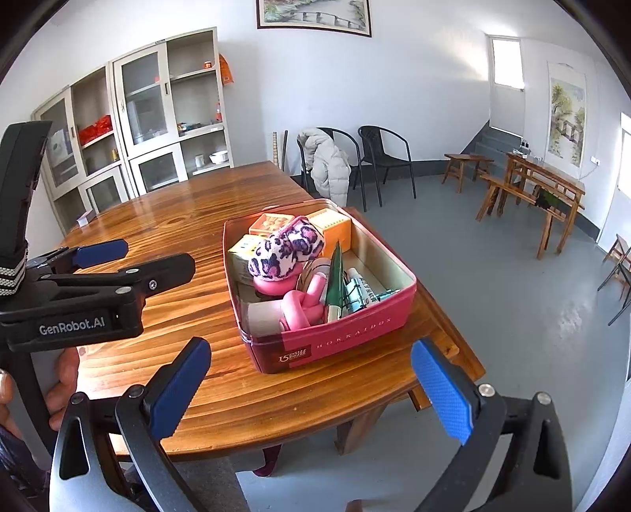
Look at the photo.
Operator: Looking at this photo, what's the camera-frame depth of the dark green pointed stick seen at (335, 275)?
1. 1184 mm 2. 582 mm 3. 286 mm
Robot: 3
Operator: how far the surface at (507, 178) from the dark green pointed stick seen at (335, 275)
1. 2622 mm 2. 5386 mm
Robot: 1
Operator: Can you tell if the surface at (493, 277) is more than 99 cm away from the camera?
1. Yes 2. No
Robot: 1
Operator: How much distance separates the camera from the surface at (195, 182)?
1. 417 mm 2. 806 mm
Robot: 2
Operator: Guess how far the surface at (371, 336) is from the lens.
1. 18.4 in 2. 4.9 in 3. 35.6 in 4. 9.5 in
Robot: 4
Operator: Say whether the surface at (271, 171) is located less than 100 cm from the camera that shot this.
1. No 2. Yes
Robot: 2
